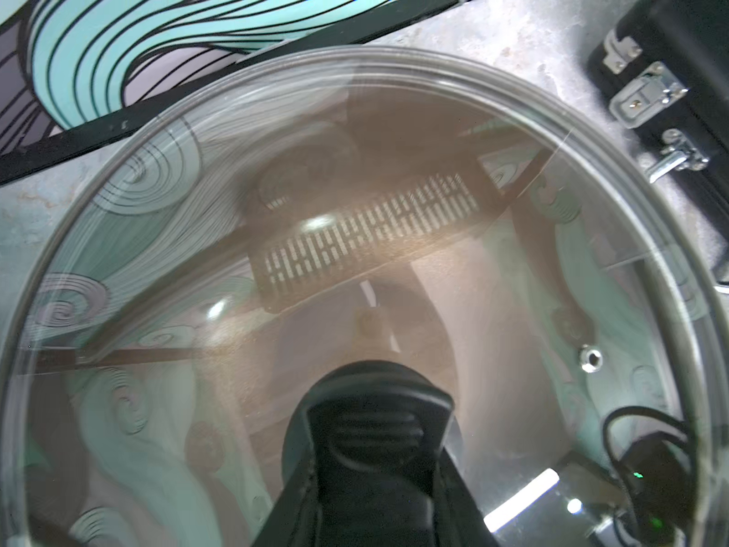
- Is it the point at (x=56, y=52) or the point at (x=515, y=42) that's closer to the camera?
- the point at (x=56, y=52)
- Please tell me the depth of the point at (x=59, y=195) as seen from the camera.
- 24.8 cm
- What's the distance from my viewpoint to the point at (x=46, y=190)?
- 24.9 cm
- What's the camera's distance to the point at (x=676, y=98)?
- 21.0 cm
